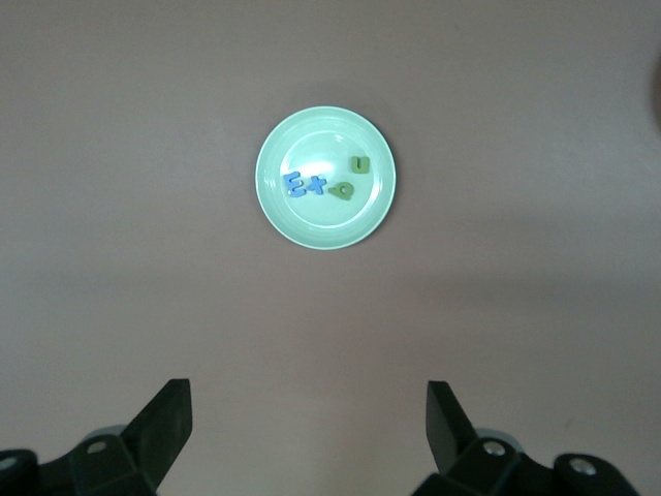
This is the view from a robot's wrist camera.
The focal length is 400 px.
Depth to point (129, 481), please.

Approximately 3.3 in.

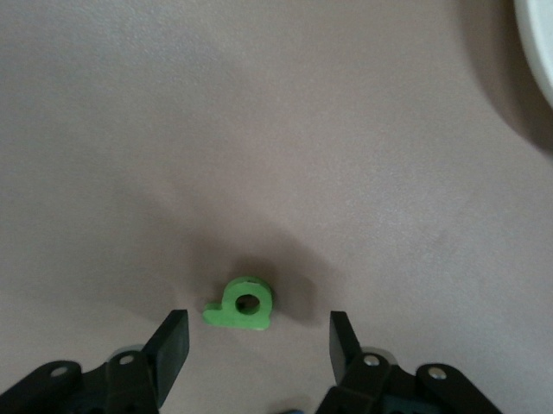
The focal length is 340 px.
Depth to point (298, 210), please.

Approximately 6.2 in.

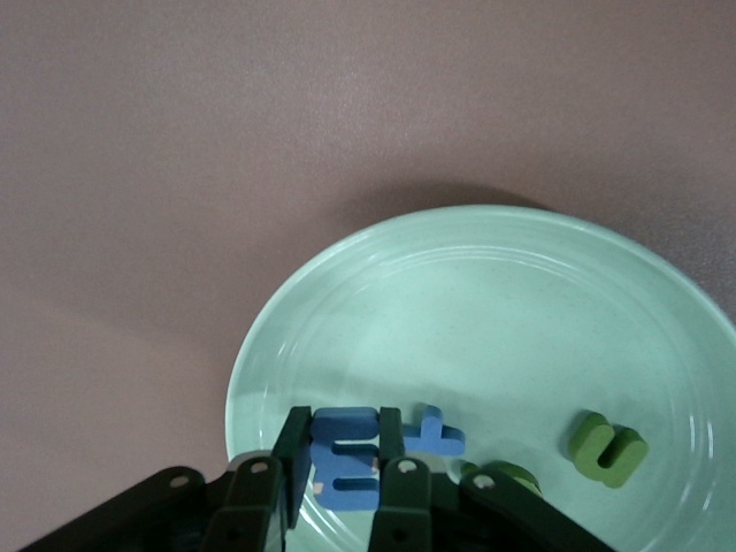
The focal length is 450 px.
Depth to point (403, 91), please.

Approximately 6.4 in.

